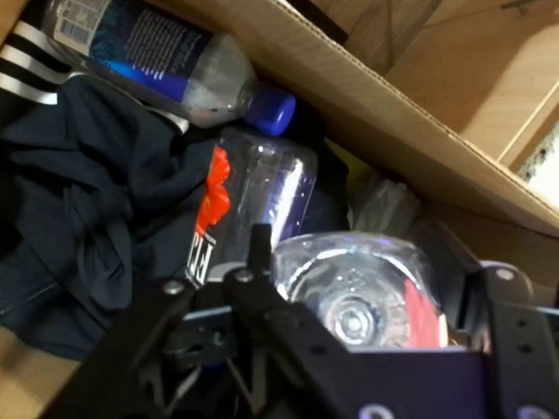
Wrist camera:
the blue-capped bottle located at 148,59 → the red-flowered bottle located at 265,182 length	0.108 m
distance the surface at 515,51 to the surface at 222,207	0.770 m
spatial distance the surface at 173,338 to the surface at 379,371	0.047 m
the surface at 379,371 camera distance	0.091 m
